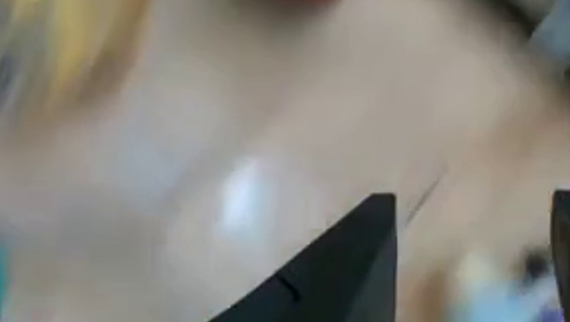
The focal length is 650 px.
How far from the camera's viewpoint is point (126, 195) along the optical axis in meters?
0.402

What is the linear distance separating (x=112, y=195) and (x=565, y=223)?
33.7 cm

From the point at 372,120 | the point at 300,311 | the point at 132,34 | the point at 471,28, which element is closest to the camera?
the point at 300,311

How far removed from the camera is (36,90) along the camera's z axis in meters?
0.408

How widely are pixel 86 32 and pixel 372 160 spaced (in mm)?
215

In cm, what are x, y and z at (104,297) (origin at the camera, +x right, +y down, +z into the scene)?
(-9.3, 7.1, 37.4)

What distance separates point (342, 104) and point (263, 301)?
1.401 ft

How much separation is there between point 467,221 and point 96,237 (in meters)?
0.261

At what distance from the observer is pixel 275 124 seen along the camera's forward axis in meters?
0.462

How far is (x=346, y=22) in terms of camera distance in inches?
20.97

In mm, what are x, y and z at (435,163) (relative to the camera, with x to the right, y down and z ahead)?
(119, 3, 499)

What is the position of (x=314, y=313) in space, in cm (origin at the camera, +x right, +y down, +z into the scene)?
(0.3, 1.5, 6.8)

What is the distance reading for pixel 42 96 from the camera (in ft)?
1.344

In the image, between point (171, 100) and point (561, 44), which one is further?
point (561, 44)

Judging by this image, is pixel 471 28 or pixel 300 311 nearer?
pixel 300 311

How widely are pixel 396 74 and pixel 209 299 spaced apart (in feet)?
0.793

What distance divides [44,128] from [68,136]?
0.013 metres

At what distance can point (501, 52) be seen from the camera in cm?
59.3

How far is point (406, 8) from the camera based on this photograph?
569 mm

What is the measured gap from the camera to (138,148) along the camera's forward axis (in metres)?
0.418

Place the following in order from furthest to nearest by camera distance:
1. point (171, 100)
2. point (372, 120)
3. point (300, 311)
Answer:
point (372, 120) > point (171, 100) > point (300, 311)

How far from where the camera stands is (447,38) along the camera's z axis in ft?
1.878

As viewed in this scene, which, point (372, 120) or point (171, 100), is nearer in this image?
point (171, 100)
